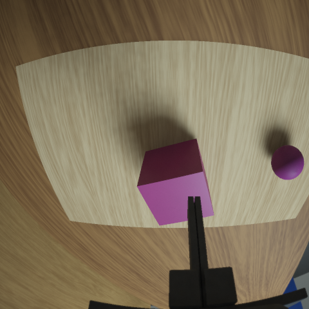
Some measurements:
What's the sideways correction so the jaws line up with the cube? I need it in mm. Left by 14mm.
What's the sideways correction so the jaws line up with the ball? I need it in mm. Right by 104mm.
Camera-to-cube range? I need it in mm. 156mm.
